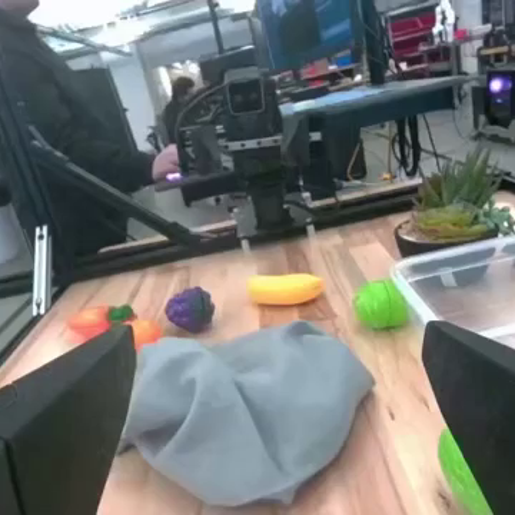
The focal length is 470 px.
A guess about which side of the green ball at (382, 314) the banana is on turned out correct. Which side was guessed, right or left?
left
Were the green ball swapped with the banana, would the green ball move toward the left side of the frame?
yes
